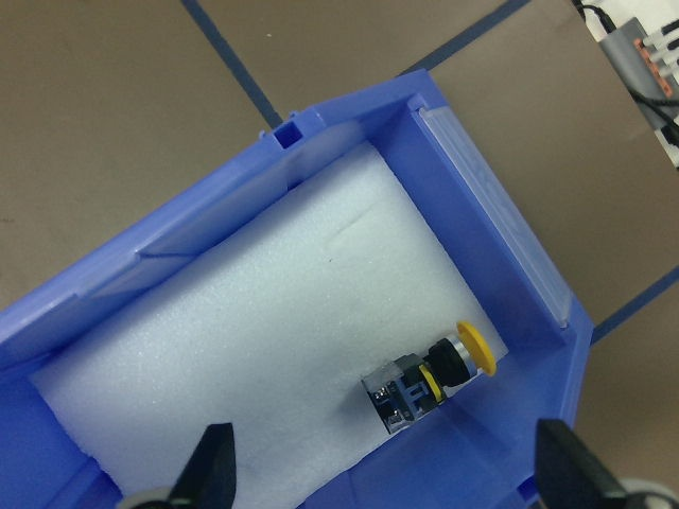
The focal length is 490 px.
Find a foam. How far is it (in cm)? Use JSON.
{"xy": [260, 339], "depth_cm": 31.4}
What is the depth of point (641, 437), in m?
0.379
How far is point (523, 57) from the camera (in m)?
0.364
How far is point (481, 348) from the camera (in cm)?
29.5
